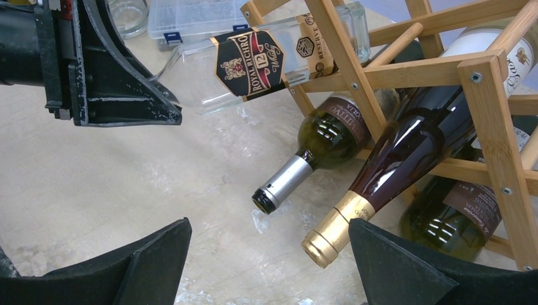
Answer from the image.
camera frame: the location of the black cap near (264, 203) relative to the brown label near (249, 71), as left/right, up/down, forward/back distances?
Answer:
right: 1 cm, down: 13 cm, forward: 3 cm
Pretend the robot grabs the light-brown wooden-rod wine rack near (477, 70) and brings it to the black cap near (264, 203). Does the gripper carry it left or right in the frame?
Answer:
left
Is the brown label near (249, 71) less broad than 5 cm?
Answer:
no
